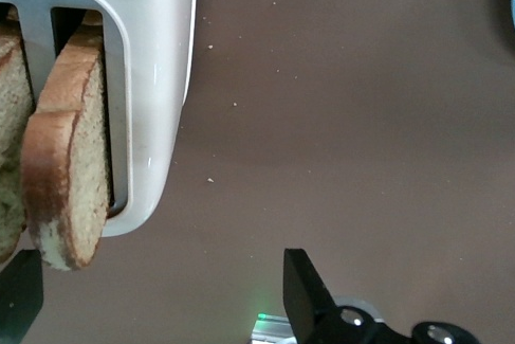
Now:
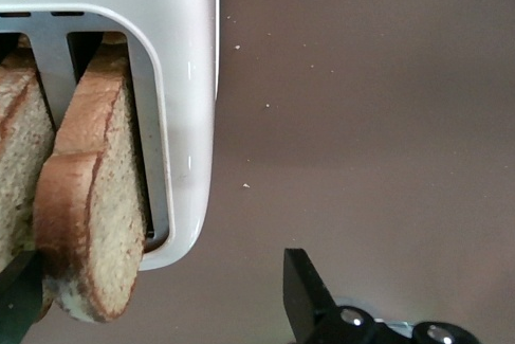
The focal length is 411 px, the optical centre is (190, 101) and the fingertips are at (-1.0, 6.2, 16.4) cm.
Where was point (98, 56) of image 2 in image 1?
[78, 34]
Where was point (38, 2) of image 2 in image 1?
out of view
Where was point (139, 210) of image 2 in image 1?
[105, 177]
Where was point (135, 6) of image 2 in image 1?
out of view
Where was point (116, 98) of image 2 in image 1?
[92, 69]
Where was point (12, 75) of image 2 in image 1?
out of view
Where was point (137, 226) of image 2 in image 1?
[103, 192]
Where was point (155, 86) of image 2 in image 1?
[124, 60]
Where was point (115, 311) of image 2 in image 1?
[83, 260]
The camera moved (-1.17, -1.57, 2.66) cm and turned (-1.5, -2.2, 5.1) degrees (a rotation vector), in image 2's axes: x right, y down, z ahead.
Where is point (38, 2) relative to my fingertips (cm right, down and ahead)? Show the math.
Same point in image 1: out of view, so can't triangulate
Depth ~ 15.6 cm
Right of the camera = (x - centre x) * depth / focal length = (38 - 190) * 15.6 / 411 = -5.8 cm
Down from the camera = (y - centre y) * depth / focal length = (2 - 101) * 15.6 / 411 = -3.8 cm
Offset = (right, down, depth) - fingertips = (-5.8, -3.8, 15.6) - (-1.0, 6.2, 16.4) = (-4.8, -10.0, -0.8) cm
Between the fingers? no
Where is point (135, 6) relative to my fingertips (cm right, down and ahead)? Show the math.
Same point in image 1: out of view, so can't triangulate
Depth ~ 15.6 cm
Right of the camera = (x - centre x) * depth / focal length = (135 - 190) * 15.6 / 411 = -2.1 cm
Down from the camera = (y - centre y) * depth / focal length = (6 - 101) * 15.6 / 411 = -3.6 cm
Offset = (right, down, depth) - fingertips = (-2.1, -3.6, 15.6) - (-1.0, 6.2, 16.4) = (-1.1, -9.8, -0.8) cm
Between the fingers? no
